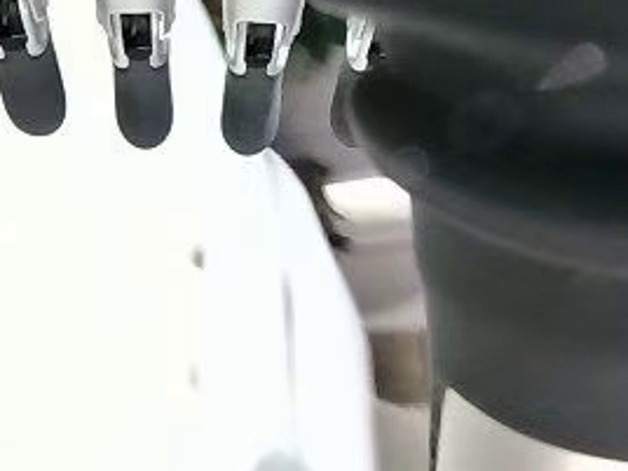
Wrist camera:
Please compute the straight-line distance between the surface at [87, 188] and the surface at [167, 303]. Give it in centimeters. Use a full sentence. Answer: The actual distance between the surface at [87, 188] and the surface at [167, 303] is close to 14.2 cm.
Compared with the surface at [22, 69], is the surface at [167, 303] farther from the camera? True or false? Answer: true
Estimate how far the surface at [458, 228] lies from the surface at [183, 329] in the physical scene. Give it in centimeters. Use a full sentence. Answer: A string stretched from the surface at [183, 329] to the surface at [458, 228] would measure 60.1 cm.
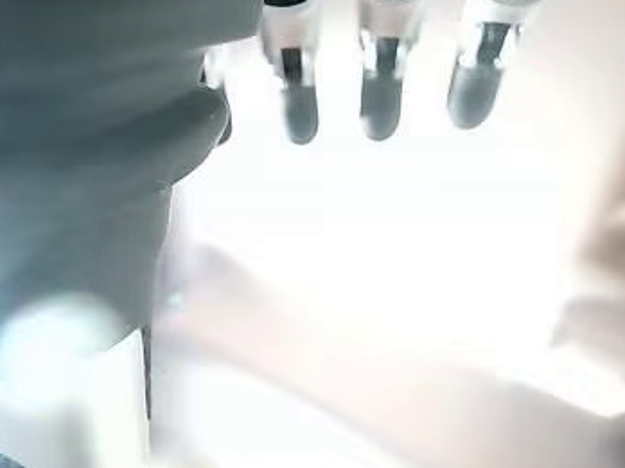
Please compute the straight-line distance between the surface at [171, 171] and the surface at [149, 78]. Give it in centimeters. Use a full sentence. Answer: The actual distance between the surface at [171, 171] and the surface at [149, 78] is close to 1.5 cm.
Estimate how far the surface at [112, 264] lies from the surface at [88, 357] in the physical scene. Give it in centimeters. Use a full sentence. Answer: A string stretched from the surface at [88, 357] to the surface at [112, 264] would measure 2.1 cm.
